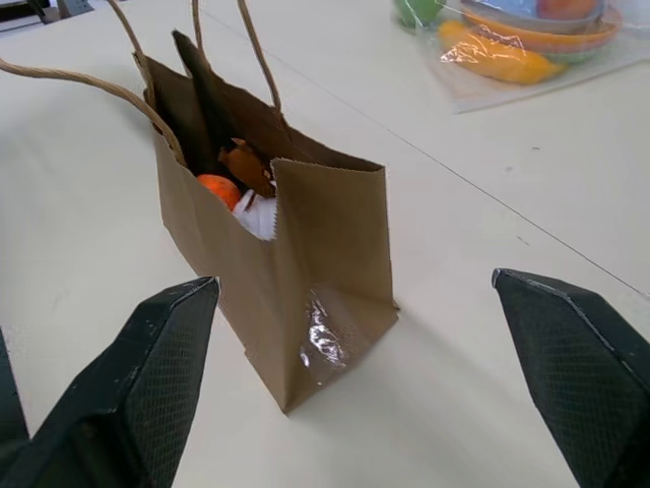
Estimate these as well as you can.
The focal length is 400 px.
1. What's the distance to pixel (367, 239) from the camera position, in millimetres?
I'd say 207 millimetres.
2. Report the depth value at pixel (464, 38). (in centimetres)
Roughly 46.3 centimetres from the viewpoint.
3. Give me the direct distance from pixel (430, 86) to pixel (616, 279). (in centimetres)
They're about 28.2 centimetres apart.
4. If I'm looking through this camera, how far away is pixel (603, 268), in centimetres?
Roughly 30.0 centimetres.
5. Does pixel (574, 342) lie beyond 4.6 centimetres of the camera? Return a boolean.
true
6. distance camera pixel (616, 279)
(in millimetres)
The camera is 295 millimetres from pixel (616, 279).
